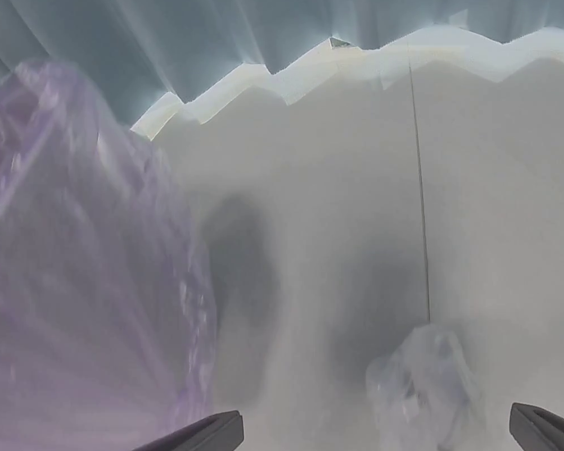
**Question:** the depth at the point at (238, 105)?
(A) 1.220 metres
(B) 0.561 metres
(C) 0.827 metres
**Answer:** B

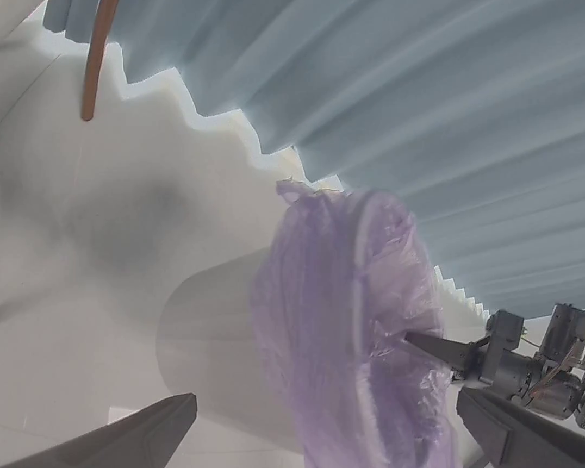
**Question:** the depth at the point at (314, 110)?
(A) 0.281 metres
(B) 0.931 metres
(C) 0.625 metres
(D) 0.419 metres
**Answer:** C

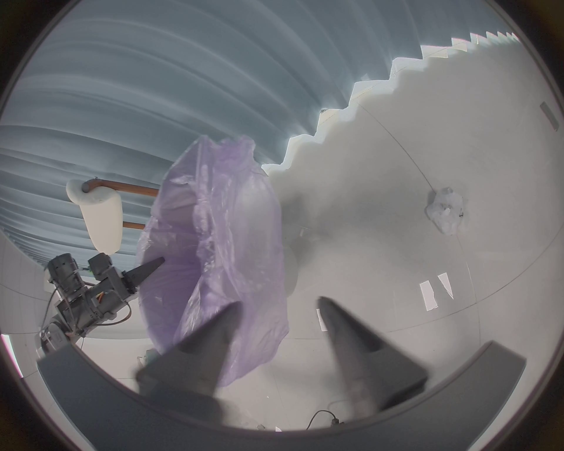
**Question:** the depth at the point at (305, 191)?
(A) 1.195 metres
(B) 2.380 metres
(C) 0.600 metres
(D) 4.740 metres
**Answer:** C

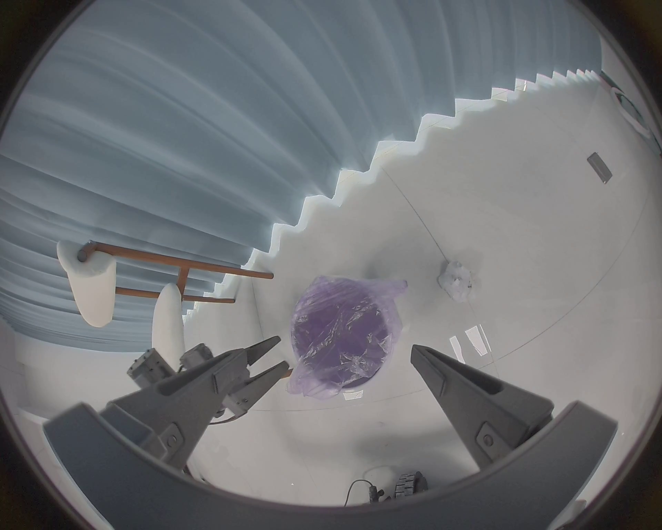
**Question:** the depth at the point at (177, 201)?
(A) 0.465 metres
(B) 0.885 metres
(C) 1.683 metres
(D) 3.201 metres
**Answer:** A

